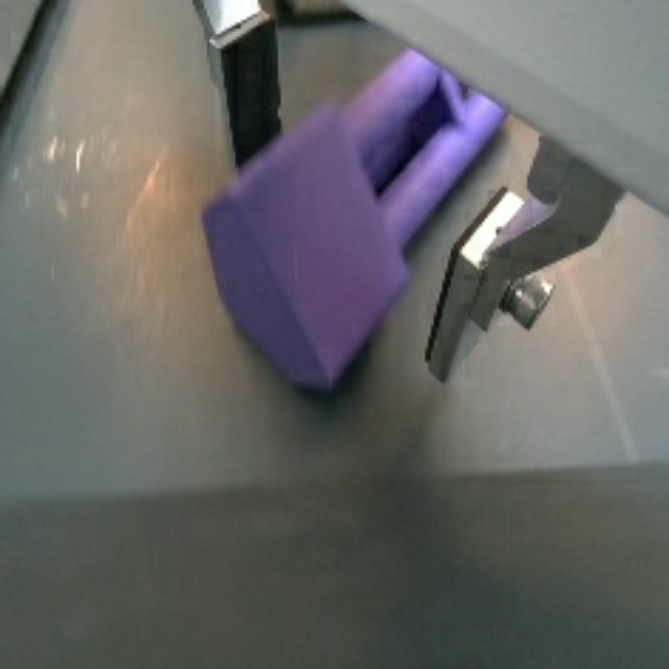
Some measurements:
depth from camera for point (194, 454)
a. 0.143 metres
b. 0.030 metres
c. 0.066 metres
d. 0.312 metres
a

Compute the depth of point (324, 228) in camera coordinates.
a. 0.128 metres
b. 0.239 metres
a

Is point (506, 562) out past 0.07 metres from the camera?
a. No
b. Yes
b

